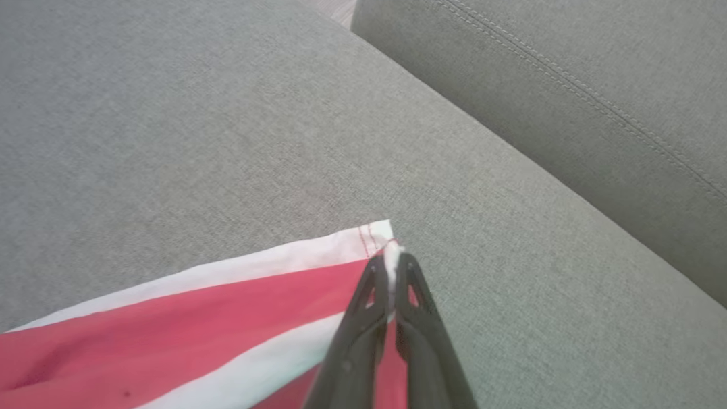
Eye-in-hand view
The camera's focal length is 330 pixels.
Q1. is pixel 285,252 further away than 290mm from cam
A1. no

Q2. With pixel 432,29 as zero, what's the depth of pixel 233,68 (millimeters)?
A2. -106mm

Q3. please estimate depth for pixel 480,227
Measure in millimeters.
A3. 198mm

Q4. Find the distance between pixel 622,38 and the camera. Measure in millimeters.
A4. 283mm

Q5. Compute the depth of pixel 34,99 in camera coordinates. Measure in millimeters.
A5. 220mm

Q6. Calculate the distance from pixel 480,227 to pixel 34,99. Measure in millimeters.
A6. 289mm

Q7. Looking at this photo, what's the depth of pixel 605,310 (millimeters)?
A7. 181mm

